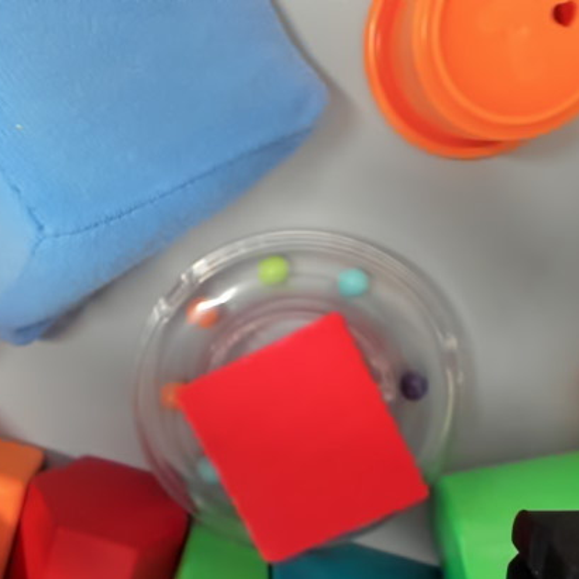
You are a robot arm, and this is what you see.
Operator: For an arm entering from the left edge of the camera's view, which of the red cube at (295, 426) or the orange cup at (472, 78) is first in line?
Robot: The red cube
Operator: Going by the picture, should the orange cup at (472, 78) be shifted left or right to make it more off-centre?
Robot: Right
